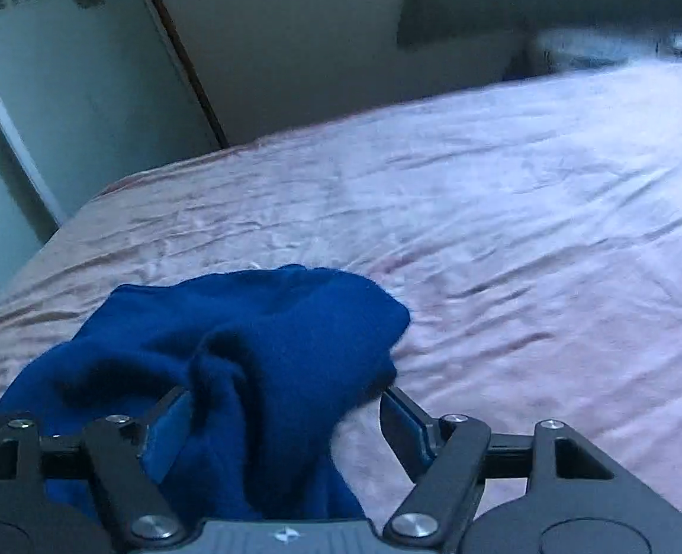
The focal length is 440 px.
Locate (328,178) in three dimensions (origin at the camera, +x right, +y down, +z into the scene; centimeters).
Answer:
(-1.1, -10.0, 44.2)

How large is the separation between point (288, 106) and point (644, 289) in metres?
1.44

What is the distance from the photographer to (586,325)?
19.3 cm

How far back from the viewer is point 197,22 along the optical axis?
131.6cm

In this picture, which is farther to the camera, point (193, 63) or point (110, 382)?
point (193, 63)

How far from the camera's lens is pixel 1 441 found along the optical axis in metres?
0.07

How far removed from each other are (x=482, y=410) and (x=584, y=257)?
119 mm

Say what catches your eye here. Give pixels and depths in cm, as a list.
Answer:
- wrinkled sheet (557, 252): 24.2 cm
- blue garment (244, 353): 15.9 cm

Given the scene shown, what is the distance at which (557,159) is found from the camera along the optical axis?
0.33m

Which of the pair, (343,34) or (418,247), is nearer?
(418,247)

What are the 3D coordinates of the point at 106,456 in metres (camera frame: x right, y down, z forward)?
(-0.043, 0.033, 0.069)

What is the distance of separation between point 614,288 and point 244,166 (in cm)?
48.0

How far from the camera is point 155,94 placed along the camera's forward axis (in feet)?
4.21

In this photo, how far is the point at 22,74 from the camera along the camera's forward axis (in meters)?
0.80

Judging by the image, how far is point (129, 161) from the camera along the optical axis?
1.16 meters

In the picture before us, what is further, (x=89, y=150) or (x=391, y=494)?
(x=89, y=150)

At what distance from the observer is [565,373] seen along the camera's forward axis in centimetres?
17.7

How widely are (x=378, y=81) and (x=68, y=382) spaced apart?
1355mm
